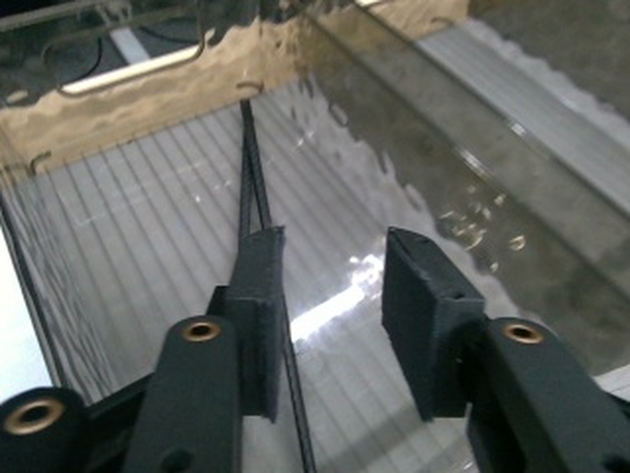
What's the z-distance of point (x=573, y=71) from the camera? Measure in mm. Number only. 295
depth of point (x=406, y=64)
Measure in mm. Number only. 208
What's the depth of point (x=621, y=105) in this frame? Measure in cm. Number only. 28.0
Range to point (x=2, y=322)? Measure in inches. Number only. 7.5
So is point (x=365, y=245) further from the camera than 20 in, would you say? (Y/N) N
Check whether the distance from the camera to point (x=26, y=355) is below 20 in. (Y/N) Y
